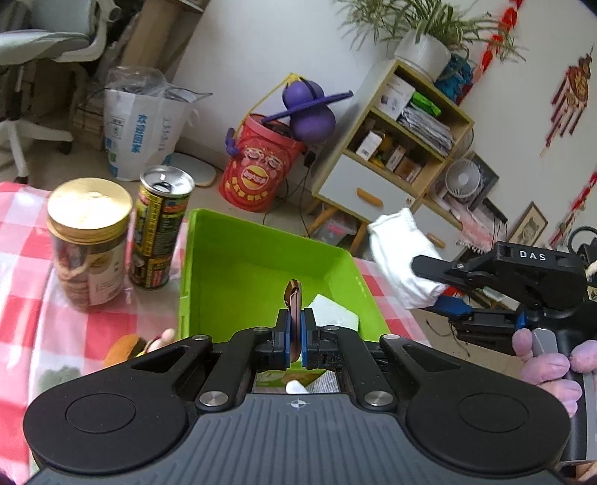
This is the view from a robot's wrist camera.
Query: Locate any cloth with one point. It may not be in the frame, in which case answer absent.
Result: x=403, y=254
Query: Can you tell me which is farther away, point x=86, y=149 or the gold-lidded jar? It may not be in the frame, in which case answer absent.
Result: point x=86, y=149
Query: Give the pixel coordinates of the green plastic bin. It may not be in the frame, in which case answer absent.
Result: x=243, y=254
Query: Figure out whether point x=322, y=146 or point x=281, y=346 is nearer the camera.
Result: point x=281, y=346
